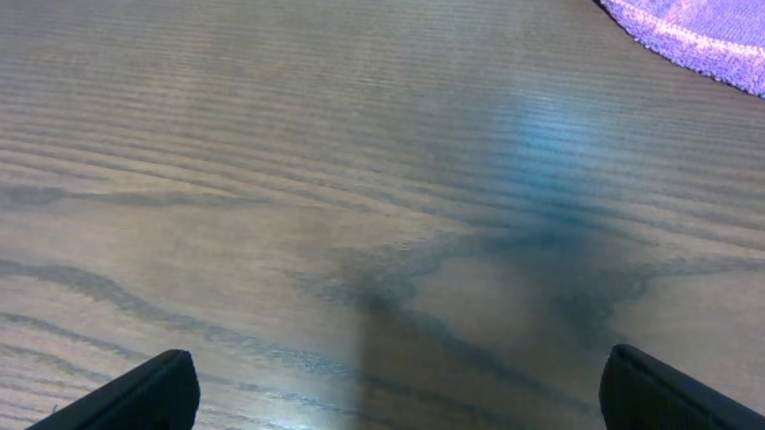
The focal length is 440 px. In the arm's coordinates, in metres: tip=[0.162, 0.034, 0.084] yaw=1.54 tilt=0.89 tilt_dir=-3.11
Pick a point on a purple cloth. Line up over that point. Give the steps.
Purple cloth: at (728, 19)
Spot straight below the gripper: (403, 391)
Error right in the image ~ 0.181 m
Error up in the image ~ 0.193 m
Image right, in the arm's axes = (cos(yaw), sin(yaw)) = (cos(1.54), sin(1.54)) = (0.031, 1.000)
Image up, in the arm's axes = (-sin(yaw), cos(yaw)) = (-1.000, 0.031)
Move = error right * image right + error up * image up = 0.181 * (0.031, 1.000) + 0.193 * (-1.000, 0.031) = (-0.187, 0.187) m
New position = tip + move = (0.162, 0.034) + (-0.187, 0.187) = (-0.025, 0.221) m
Distance to move = sqrt((-0.187)**2 + 0.187**2) = 0.264 m
Lined up to begin with (within 0.02 m)? 0.264 >= 0.02, so no
